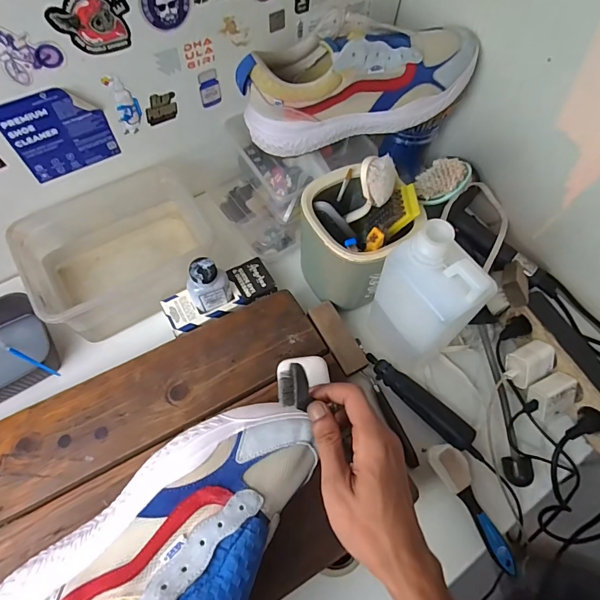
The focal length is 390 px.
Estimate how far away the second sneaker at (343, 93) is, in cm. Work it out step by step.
Edge pixels: (245, 107), (479, 51)
Actual size parallel to the image plane ≈ 29.3 cm
Apparent size = √((479 - 245)² + (107 - 51)²) = 241 px
Distance = focal length × actual size / apparent size = 390 × 29.3 / 241 = 47.4 cm
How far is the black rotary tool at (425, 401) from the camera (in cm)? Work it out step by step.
Edge pixels: (366, 358), (484, 459)
Actual size parallel to the image plane ≈ 18.6 cm
Apparent size = √((484 - 366)² + (459 - 358)²) = 155 px
Distance = focal length × actual size / apparent size = 390 × 18.6 / 155 = 46.8 cm
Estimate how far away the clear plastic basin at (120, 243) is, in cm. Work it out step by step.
Edge pixels: (27, 295), (204, 218)
Actual size parallel to the image plane ≈ 24.8 cm
Apparent size = √((204 - 27)² + (295 - 218)²) = 193 px
Distance = focal length × actual size / apparent size = 390 × 24.8 / 193 = 50.1 cm
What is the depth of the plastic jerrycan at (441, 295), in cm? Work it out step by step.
Edge pixels: (379, 349), (479, 264)
Actual size parallel to the image plane ≈ 14.1 cm
Apparent size = √((479 - 379)² + (349 - 264)²) = 131 px
Distance = focal length × actual size / apparent size = 390 × 14.1 / 131 = 42.0 cm
